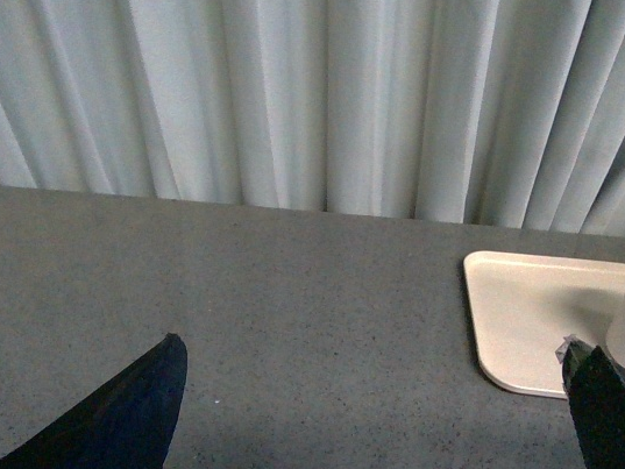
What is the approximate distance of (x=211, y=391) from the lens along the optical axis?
0.393 m

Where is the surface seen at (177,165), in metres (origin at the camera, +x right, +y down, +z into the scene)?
(-0.199, -0.101, 0.698)

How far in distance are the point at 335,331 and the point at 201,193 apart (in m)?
0.384

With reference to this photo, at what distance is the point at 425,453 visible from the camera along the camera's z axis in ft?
1.109

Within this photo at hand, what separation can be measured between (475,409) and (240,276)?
0.301 m

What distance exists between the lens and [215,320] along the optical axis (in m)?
0.480

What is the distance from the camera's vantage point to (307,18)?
0.593 metres

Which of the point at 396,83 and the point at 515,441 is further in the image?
the point at 396,83

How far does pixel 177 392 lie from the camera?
0.095 m

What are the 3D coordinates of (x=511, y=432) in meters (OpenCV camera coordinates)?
(0.157, 0.156, 0.353)

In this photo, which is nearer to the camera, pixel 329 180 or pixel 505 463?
pixel 505 463

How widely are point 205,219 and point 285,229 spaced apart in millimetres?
125

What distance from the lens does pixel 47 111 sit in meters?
0.712

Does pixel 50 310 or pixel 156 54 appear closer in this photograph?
pixel 50 310

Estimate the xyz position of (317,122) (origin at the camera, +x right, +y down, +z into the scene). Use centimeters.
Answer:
(0.7, -15.8, 66.5)

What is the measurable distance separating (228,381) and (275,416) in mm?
58

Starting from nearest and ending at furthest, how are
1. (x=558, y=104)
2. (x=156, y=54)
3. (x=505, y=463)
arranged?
(x=505, y=463), (x=558, y=104), (x=156, y=54)

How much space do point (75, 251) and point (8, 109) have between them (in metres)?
0.270

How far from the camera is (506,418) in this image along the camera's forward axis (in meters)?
0.366

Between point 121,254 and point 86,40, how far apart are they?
0.291 metres

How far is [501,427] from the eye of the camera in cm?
35.8

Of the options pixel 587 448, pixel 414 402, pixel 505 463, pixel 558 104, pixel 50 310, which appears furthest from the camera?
pixel 558 104

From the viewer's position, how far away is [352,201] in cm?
69.2
